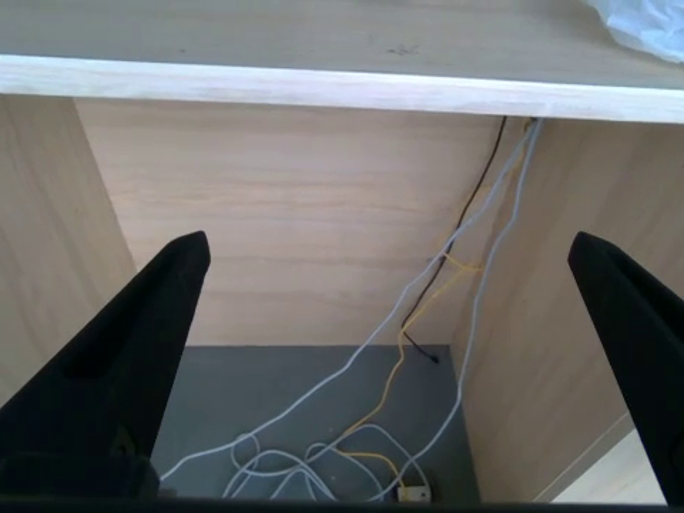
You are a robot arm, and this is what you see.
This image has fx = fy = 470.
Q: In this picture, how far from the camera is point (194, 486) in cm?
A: Roughly 96.6 centimeters.
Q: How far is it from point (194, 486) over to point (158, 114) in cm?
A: Roughly 72.6 centimeters.
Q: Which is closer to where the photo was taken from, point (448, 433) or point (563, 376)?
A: Point (563, 376).
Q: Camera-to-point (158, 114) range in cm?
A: Roughly 73.2 centimeters.
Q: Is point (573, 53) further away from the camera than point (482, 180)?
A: No.
